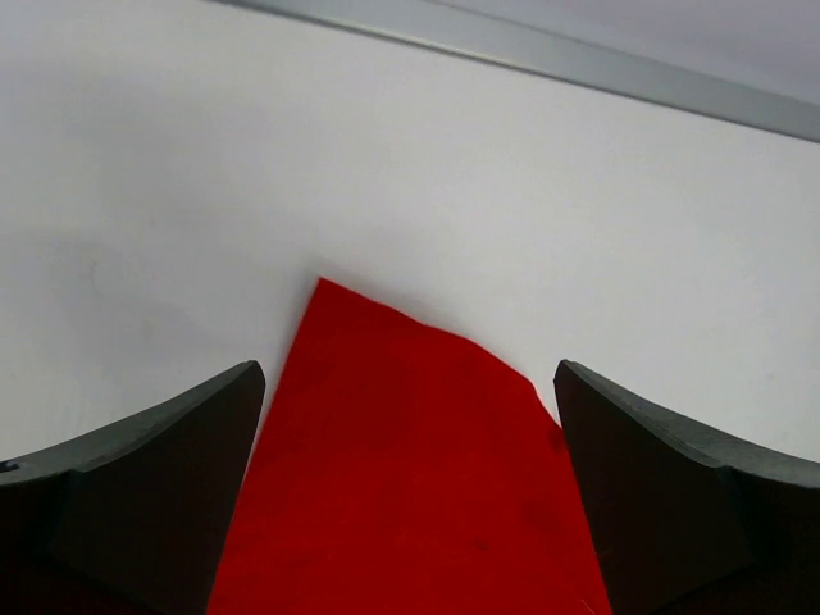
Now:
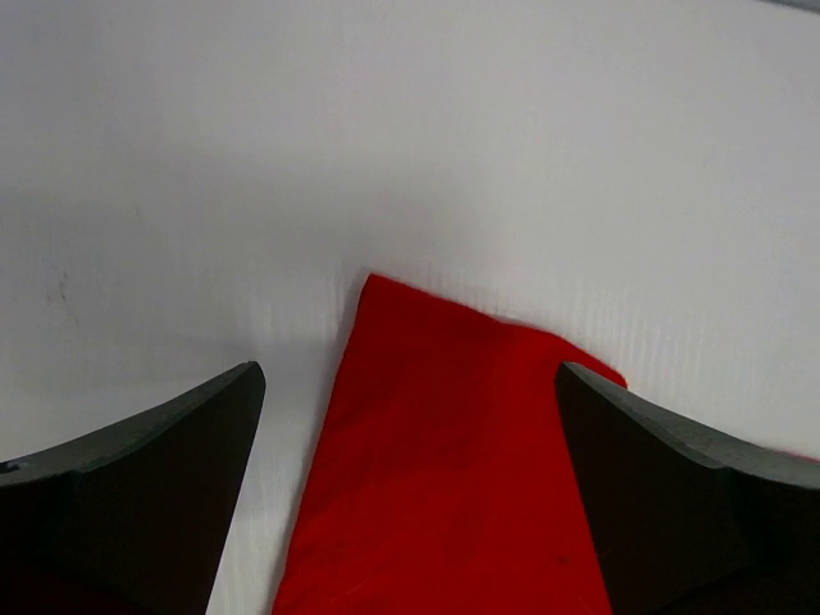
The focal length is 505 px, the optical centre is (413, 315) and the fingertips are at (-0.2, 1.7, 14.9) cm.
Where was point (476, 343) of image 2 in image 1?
[404, 341]
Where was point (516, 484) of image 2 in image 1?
[437, 469]
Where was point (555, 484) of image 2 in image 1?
[472, 474]
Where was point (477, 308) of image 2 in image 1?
[405, 313]
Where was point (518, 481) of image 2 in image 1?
[439, 466]
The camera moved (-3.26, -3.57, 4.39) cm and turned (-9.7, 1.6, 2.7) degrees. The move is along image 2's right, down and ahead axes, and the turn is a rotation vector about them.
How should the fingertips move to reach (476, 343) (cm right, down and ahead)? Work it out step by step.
In image 1: (404, 341)
Lens distortion: small
With the camera's turn undone = (404, 341) rotated by (9.7, -1.6, -2.7) degrees = (389, 256)
Disparity in x = 389 − 476 = -87 px
Pixels from centre = 389 − 413 = -24 px
Depth = (focal length × move right − pixels from centre × move ahead) ÷ disparity = (505 × (-3.26) − (-24) × 4.39) ÷ (-87) = (-1646.3 − (-105.36)) ÷ (-87) = -1540.94 ÷ (-87) = 17.7 cm
Right of the camera = (x − centre x) × depth ÷ focal length = (476 − 413) × 17.7 ÷ 505 = 2.2 cm
Down from the camera = (y − centre y) × depth ÷ focal length = (343 − 315) × 17.7 ÷ 505 = 1.0 cm
From the fingertips = (right, down, depth) − fingertips = (2.2, 1.0, 17.7) − (-0.2, 1.7, 14.9) = (2.4, -0.7, 2.8) cm
Would the fingertips close on that exact spot? no
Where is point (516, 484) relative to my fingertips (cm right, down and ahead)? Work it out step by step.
In image 1: (437, 469)
Lens distortion: small
With the camera's turn undone = (437, 469) rotated by (9.7, -1.6, -2.7) degrees = (427, 378)
Disparity in y = 378 − 484 = -106 px
Pixels from centre = 378 − 315 = 63 px
Depth = (focal length × move down − pixels from centre × move ahead) ÷ disparity = (505 × (-3.57) − 63 × 4.39) ÷ (-106) = (-1802.85 − 276.57) ÷ (-106) = -2079.42 ÷ (-106) = 19.6 cm
Right of the camera = (x − centre x) × depth ÷ focal length = (516 − 413) × 19.6 ÷ 505 = 4.0 cm
Down from the camera = (y − centre y) × depth ÷ focal length = (484 − 315) × 19.6 ÷ 505 = 6.6 cm
From the fingertips = (right, down, depth) − fingertips = (4.0, 6.6, 19.6) − (-0.2, 1.7, 14.9) = (4.2, 4.9, 4.7) cm
Would the fingertips close on that exact spot? no
